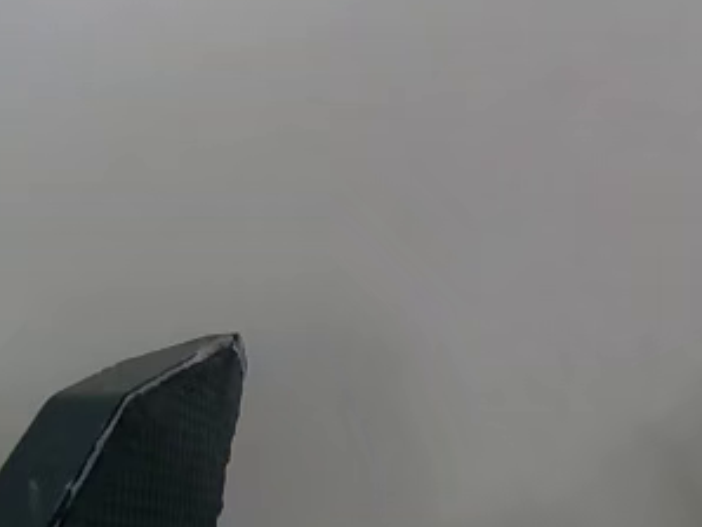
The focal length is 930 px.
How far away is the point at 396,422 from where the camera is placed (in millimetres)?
129

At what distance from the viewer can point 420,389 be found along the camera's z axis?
0.132 meters

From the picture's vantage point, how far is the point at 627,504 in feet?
0.385

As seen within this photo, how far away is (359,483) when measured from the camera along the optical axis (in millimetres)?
124

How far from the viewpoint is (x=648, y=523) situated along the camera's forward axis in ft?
0.378

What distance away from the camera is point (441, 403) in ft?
0.428

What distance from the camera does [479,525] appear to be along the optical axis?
0.119m

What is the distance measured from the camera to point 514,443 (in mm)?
125

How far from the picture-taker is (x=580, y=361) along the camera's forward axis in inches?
5.19
